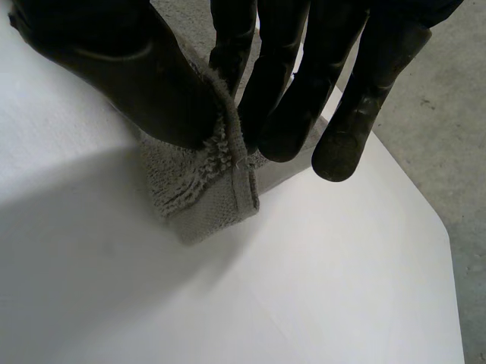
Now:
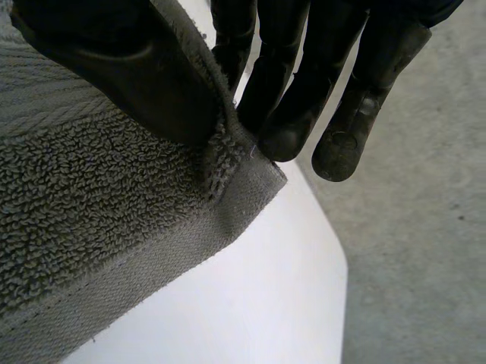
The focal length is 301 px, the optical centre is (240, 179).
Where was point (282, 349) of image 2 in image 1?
[404, 284]
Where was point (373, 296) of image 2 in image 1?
[481, 264]
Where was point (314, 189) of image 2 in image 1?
[401, 165]
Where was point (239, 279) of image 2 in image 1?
[361, 227]
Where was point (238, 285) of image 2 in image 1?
[362, 231]
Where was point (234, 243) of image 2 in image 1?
[351, 201]
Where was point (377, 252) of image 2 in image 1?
[479, 217]
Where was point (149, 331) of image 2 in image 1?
[316, 249]
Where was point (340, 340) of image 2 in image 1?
[454, 292]
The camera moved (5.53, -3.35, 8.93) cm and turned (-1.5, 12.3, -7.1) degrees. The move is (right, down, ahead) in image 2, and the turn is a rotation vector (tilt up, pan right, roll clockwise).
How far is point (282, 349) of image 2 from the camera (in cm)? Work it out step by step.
Same point in image 1: (404, 284)
Lens distortion: small
With the camera's turn undone = (404, 284) rotated by (1.5, -12.3, 7.1) degrees = (315, 281)
Parallax in y = 281 - 349 = -68 px
Pixels from centre = 281 - 179 = 102 px
Depth = (focal length * move down - pixels from centre * move ahead) / parallax = (301 * (-3.35) - 102 * 8.93) / (-68) = (-1008.35 - 910.86) / (-68) = -1919.21 / (-68) = 28.2 cm
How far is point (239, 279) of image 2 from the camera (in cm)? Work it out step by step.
Same point in image 1: (361, 227)
Lens distortion: small
With the camera's turn undone = (361, 227) rotated by (1.5, -12.3, 7.1) degrees = (285, 226)
Parallax in y = 226 - 279 = -53 px
Pixels from centre = 226 - 179 = 47 px
Depth = (focal length * move down - pixels from centre * move ahead) / parallax = (301 * (-3.35) - 47 * 8.93) / (-53) = (-1008.35 - 419.71) / (-53) = -1428.06 / (-53) = 26.9 cm
